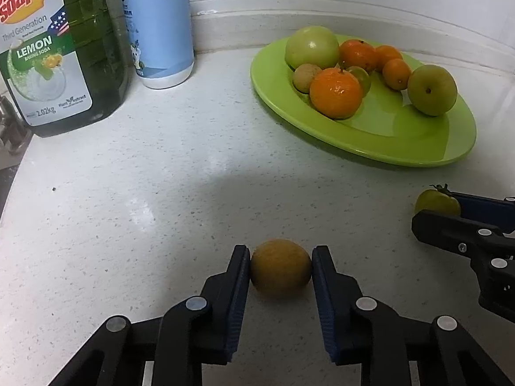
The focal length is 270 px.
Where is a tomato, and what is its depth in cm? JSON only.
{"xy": [437, 201], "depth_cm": 13.7}
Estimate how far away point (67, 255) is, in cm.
12.1
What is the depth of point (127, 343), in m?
0.058
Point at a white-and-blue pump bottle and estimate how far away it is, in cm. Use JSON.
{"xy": [157, 13], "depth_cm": 16.9}
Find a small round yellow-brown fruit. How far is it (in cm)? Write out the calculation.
Pixel: (280, 267)
Opposite edges: (281, 238), (281, 298)
Apparent size = 298 - 238 = 60 px
Actual size ≈ 2.6 cm
Distance from the camera = focal length * actual size / apparent size = 270 * 2.6 / 60 = 11.7 cm
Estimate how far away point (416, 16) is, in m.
0.317
